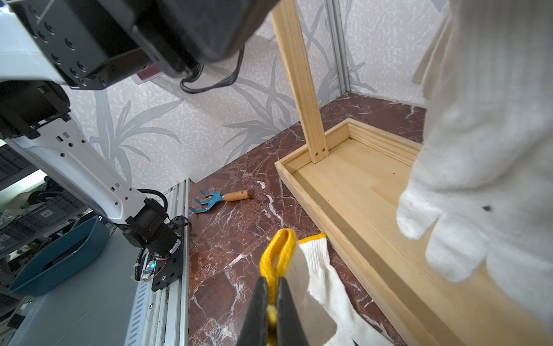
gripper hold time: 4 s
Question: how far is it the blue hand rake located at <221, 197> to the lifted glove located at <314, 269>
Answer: 0.344 m.

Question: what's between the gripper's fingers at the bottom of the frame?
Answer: the yellow-edged cuff of a white glove

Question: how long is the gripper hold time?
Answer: The gripper hold time is 4 s.

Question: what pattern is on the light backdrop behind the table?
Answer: grey palm trees or palm leaves

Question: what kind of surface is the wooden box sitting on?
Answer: dark reddish marble-look tabletop

